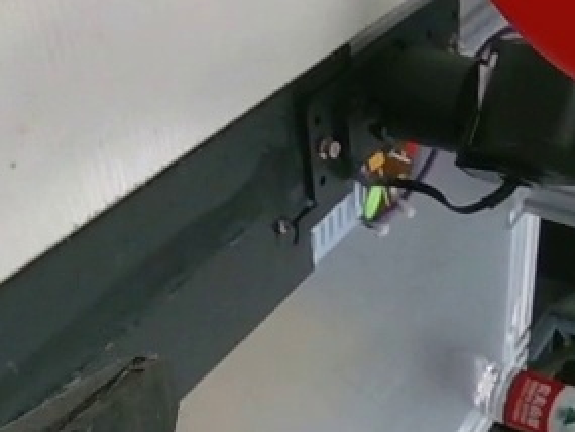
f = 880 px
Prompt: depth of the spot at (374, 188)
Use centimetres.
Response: 59.4

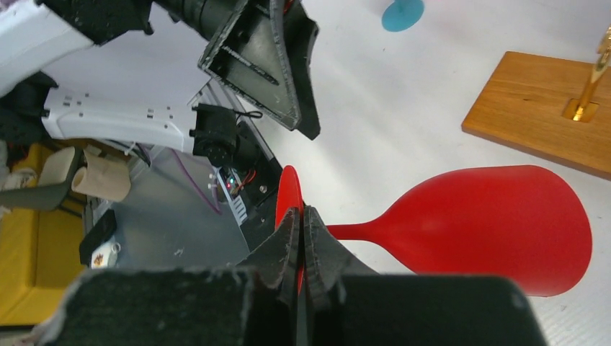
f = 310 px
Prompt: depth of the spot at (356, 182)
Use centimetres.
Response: 48.1

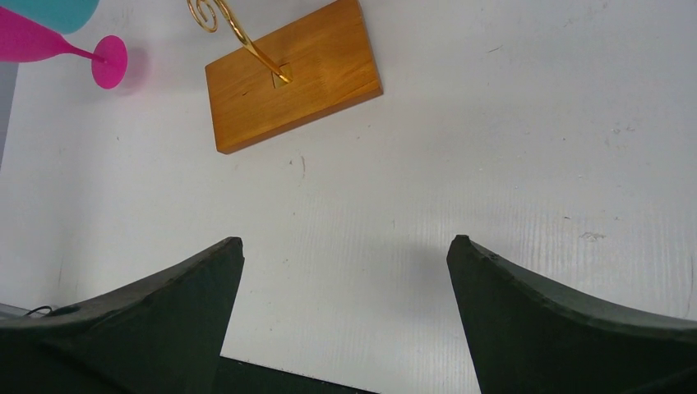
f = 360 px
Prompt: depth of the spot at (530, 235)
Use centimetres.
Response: 31.9

